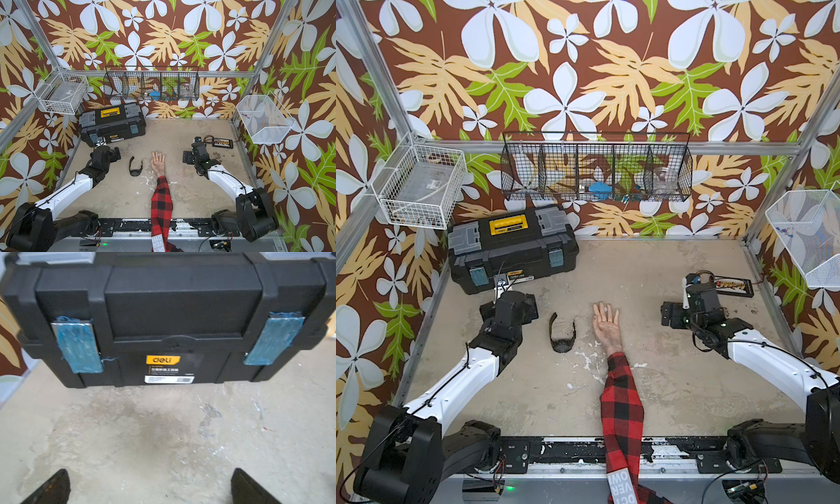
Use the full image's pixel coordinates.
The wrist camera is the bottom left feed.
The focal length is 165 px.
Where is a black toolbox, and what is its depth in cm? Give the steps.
Location: (173, 304)
Edge pixels: (13, 315), (330, 315)
Apparent size = 330 - 13 = 317 px
True size ~ 36.7 cm
Depth = focal length * true size / apparent size = 165 * 36.7 / 317 = 19.1 cm
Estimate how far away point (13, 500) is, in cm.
21.3
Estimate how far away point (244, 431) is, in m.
0.264
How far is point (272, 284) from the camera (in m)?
0.173
